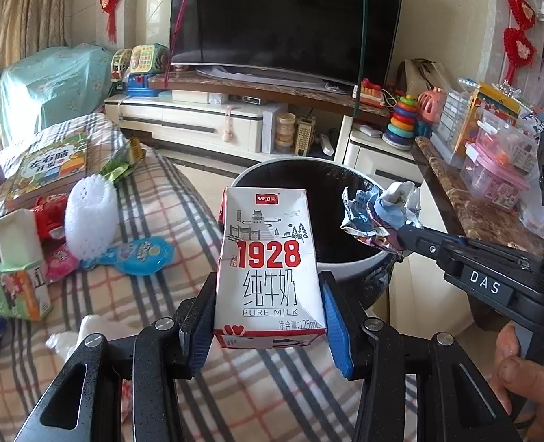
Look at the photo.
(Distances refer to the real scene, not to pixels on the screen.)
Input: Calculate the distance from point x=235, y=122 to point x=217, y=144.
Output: 0.165 m
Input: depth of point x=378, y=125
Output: 1.027 m
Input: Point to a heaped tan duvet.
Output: not visible
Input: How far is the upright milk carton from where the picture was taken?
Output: 0.111 m
